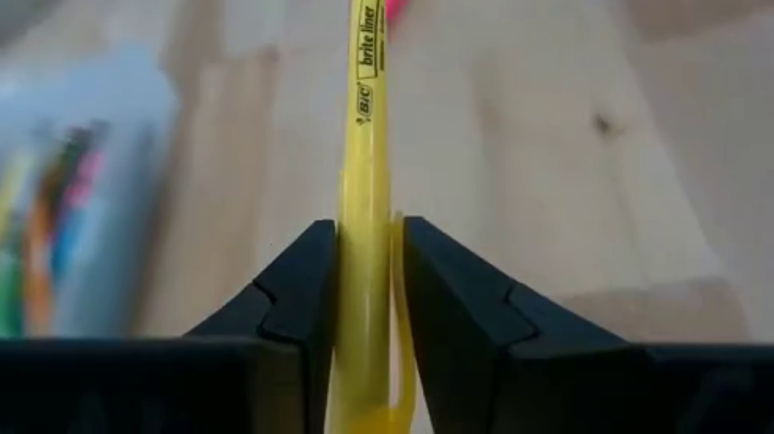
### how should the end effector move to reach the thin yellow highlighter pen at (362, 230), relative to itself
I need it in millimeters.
left 2, up 4, back 1

